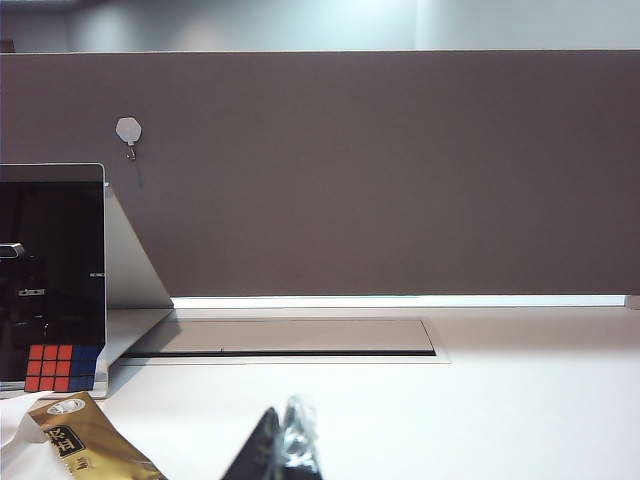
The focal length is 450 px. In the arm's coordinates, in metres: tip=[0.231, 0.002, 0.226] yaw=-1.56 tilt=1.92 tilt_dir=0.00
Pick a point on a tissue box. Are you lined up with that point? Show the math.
Tissue box: at (22, 446)
Where the gripper would land if lowered vertically: below the picture
Error right in the picture ≈ -0.184 m
Error up in the picture ≈ 0.158 m
Picture right, in the arm's axes = (cos(yaw), sin(yaw)) = (cos(-1.56), sin(-1.56)) = (0.011, -1.000)
Picture up, in the arm's axes = (-sin(yaw), cos(yaw)) = (1.000, 0.011)
Move = error right × picture right + error up × picture up = -0.184 × (0.011, -1.000) + 0.158 × (1.000, 0.011) = (0.156, 0.186) m
New position = tip + move = (0.231, 0.002) + (0.156, 0.186) = (0.387, 0.188) m
Distance to move = √(0.156² + 0.186²) = 0.243 m
Lined up (within 0.02 m)? 0.243 ≥ 0.02, so no
